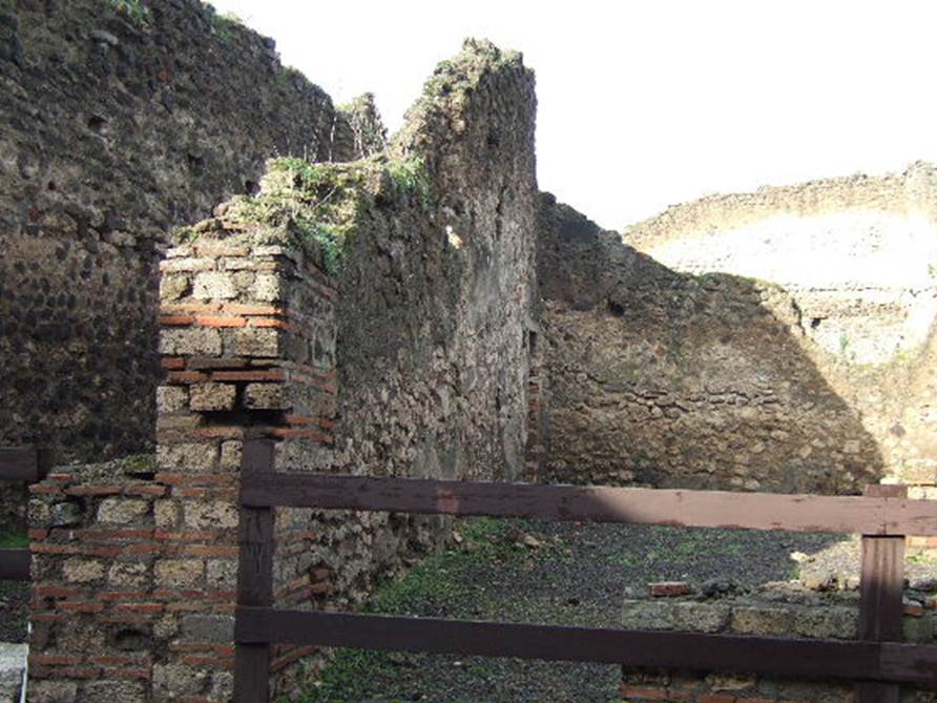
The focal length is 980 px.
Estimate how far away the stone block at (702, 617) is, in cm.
393.0
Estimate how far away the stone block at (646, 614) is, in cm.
398.0
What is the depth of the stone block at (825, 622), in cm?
385.2
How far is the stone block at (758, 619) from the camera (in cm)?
390.4
